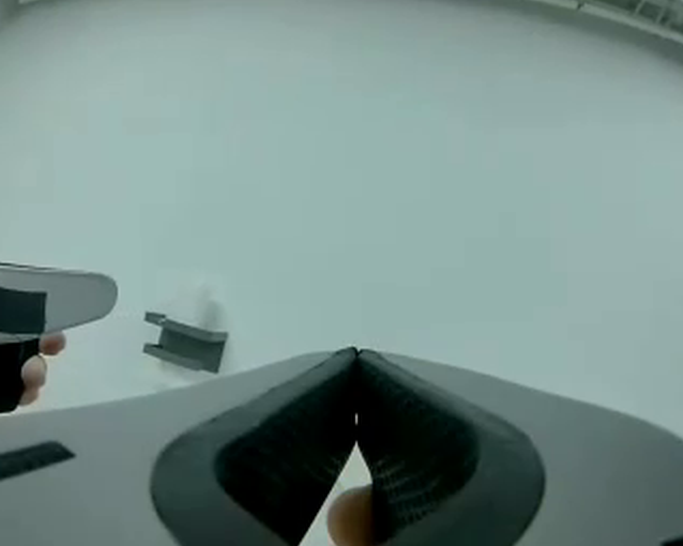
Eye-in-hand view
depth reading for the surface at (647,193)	30.5 inches
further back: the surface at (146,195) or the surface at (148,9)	the surface at (148,9)
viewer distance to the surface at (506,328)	28.5 inches
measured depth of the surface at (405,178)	32.3 inches
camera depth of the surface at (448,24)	37.9 inches
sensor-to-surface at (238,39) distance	38.6 inches
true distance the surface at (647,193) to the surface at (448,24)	37.6 inches
